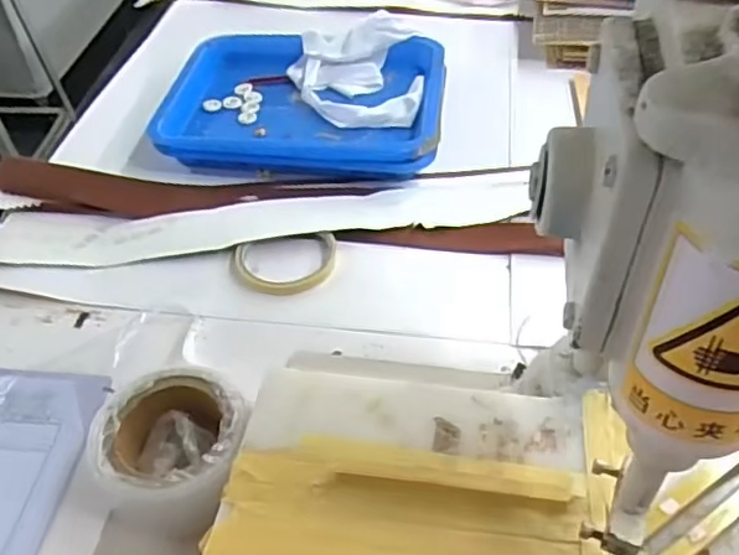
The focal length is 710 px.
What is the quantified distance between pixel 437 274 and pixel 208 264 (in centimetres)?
19.8

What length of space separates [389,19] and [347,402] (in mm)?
494

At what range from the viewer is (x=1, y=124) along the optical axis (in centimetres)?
156.3

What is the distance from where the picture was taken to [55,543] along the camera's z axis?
45.5 cm

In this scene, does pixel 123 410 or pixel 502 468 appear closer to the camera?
pixel 502 468

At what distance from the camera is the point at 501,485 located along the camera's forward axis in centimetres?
40.4

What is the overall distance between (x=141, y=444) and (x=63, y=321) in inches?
6.15

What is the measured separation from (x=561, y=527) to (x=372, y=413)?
0.127 m

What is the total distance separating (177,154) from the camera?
70.1cm

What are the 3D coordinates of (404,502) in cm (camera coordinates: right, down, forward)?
(2.0, 12.6, 39.8)

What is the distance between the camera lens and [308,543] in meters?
0.387

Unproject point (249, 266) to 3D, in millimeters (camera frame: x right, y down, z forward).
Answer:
(-103, -9, 614)

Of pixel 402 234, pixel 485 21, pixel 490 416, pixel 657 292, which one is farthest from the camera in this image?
pixel 485 21

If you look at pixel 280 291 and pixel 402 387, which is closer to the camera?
pixel 402 387

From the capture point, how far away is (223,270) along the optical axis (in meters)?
0.614

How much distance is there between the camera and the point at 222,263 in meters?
0.620

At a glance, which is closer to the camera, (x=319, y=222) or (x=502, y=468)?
(x=502, y=468)

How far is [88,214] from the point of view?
65.6 cm

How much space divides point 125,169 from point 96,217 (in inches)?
2.75

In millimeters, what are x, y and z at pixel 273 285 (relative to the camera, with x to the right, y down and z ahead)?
(-81, 7, 601)

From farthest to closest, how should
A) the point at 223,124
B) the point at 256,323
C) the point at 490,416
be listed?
the point at 223,124 → the point at 256,323 → the point at 490,416

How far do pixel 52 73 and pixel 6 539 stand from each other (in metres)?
1.534

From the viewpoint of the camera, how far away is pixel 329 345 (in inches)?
22.04
